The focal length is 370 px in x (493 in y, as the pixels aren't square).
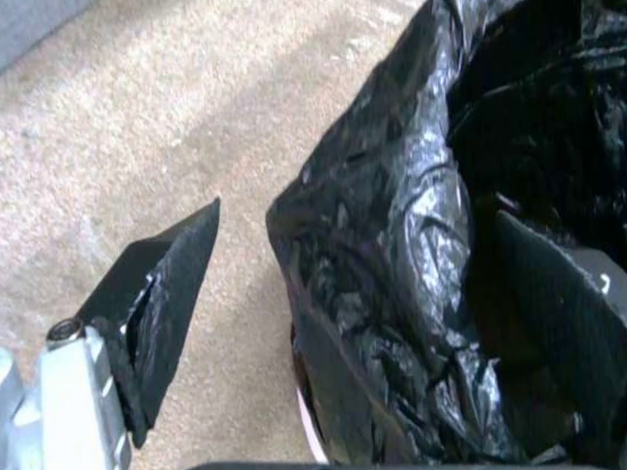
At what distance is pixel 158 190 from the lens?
355 millimetres

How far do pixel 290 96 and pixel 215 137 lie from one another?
9.5 cm

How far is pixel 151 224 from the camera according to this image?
346mm

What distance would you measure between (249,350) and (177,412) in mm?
71

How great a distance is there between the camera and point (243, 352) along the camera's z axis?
35.0 cm

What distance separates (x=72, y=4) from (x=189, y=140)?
5.68 inches

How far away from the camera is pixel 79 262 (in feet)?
1.054

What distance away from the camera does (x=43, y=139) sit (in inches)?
13.22

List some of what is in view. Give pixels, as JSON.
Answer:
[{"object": "bag", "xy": [389, 255]}]

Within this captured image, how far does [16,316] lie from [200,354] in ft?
0.467

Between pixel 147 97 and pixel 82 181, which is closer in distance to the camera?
pixel 82 181

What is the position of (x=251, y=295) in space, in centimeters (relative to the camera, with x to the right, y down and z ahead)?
(-6.0, 4.4, 36.4)

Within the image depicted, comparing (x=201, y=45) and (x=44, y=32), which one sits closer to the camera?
(x=44, y=32)

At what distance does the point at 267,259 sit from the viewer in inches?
14.78

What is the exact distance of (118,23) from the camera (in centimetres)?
38.5

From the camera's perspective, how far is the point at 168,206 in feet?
1.163

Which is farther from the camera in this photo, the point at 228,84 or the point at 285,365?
the point at 228,84

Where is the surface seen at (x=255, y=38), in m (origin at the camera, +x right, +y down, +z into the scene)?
(-0.068, -0.173, 0.432)
